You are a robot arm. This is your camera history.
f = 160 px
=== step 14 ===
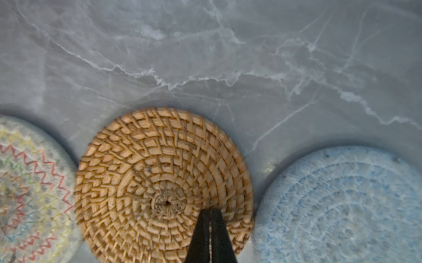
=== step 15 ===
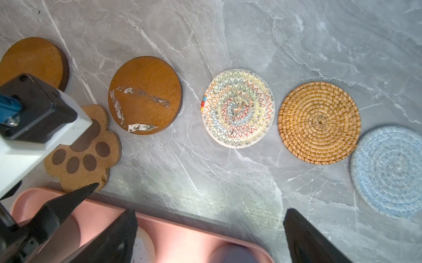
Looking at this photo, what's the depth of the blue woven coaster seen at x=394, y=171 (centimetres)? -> The distance from the camera to the blue woven coaster seen at x=394, y=171 is 21.1cm.
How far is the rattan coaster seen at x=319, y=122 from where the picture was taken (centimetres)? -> From where the picture was taken, the rattan coaster seen at x=319, y=122 is about 22.3cm away.
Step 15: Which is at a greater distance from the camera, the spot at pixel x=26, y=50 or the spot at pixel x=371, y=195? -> Checking the spot at pixel x=26, y=50 against the spot at pixel x=371, y=195, the farther from the camera turns out to be the spot at pixel x=26, y=50.
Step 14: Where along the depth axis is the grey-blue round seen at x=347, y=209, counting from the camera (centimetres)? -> The distance from the camera to the grey-blue round seen at x=347, y=209 is 9.3cm.
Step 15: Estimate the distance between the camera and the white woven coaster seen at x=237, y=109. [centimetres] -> The camera is separated from the white woven coaster seen at x=237, y=109 by 23.1cm.
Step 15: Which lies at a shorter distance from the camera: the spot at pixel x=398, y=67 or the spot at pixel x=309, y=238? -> Looking at the spot at pixel x=398, y=67 and the spot at pixel x=309, y=238, the camera sits closer to the spot at pixel x=309, y=238.
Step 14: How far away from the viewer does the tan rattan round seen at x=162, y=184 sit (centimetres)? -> The camera depth at the tan rattan round seen at x=162, y=184 is 10.0cm.
